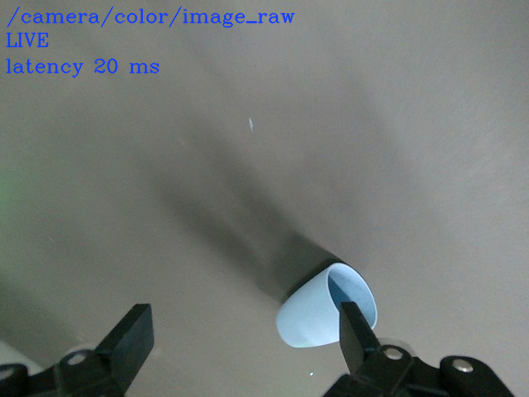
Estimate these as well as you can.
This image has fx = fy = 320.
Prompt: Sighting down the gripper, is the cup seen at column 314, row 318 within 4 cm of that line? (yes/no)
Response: no

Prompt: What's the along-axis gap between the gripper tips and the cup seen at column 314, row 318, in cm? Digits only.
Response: 15.7

